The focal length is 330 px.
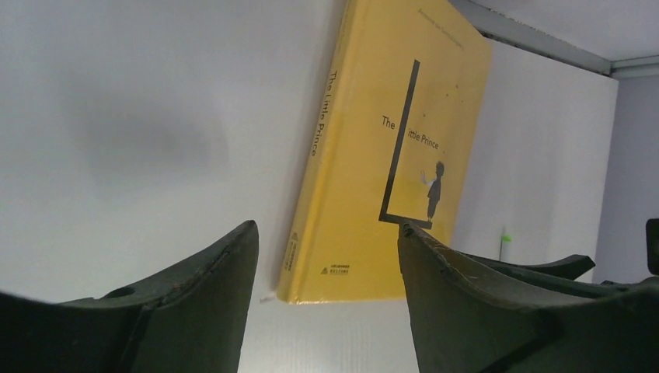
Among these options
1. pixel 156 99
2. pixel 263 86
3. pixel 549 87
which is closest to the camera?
pixel 156 99

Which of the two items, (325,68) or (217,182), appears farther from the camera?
(325,68)

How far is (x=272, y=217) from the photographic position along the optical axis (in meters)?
0.179

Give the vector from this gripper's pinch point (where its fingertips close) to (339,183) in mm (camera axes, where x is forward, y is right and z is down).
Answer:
(39, 6, -20)

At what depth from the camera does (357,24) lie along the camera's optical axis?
182 mm

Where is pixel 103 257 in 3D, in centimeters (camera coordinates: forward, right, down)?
(13.4, -9.2, 2.8)

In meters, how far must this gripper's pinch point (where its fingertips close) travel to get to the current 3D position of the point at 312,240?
0.037

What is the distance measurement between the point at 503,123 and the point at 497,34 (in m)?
0.083

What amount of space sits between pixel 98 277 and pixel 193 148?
0.064 meters

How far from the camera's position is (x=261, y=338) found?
0.186 meters

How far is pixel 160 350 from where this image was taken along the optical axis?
0.212ft

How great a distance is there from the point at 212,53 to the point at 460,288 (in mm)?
138

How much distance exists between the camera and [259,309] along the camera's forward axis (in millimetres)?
182

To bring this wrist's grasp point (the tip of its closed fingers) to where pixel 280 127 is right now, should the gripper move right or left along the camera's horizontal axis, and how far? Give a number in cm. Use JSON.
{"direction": "left", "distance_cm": 2.5}

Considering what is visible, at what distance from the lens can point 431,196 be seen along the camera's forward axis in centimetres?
24.4

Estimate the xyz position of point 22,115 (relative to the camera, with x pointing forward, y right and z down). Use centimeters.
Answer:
(11.3, -10.5, -2.5)

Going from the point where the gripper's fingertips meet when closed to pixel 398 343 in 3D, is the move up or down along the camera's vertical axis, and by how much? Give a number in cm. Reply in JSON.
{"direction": "down", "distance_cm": 10.7}

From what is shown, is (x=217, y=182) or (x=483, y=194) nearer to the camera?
(x=217, y=182)

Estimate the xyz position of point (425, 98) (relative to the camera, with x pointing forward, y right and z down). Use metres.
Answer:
(0.224, 0.063, -0.060)

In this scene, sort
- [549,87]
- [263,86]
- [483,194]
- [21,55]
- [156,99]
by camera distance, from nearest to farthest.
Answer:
1. [21,55]
2. [156,99]
3. [263,86]
4. [483,194]
5. [549,87]

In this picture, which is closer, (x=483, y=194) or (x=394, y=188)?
(x=394, y=188)

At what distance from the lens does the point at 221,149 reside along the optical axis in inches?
6.19

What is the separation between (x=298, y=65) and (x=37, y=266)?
14.1cm

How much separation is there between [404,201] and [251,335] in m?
0.125

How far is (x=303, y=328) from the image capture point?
0.203 meters

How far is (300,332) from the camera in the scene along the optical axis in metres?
0.202

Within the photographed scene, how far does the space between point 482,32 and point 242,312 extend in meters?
0.294
